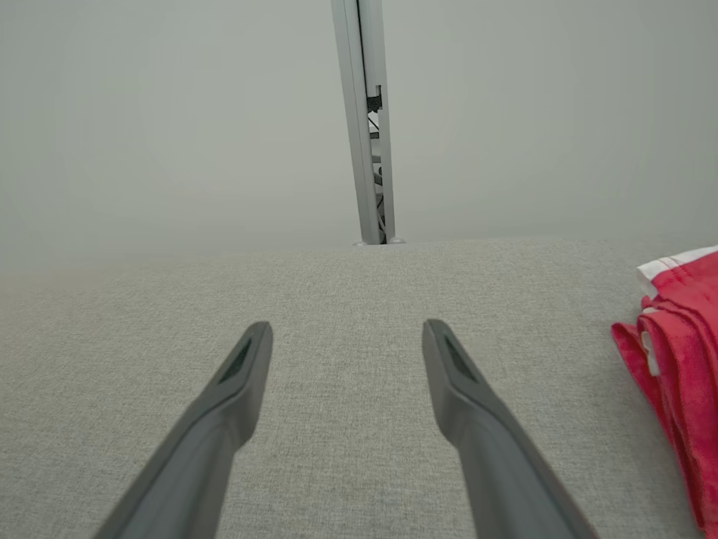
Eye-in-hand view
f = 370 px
Along the viewing direction, how far away is the spot at x=376, y=178, in inches? No need to be exact.

28 in.

I need to know which is nearer the camera, the spot at x=351, y=255 or the spot at x=713, y=150.

The spot at x=351, y=255.

The spot at x=351, y=255 is how far from the spot at x=506, y=265, in inches? No need to be exact.

6 in.

Tell me the distance from the camera to the spot at x=435, y=307. (Unit: inches) No need to be exact.

12 in.

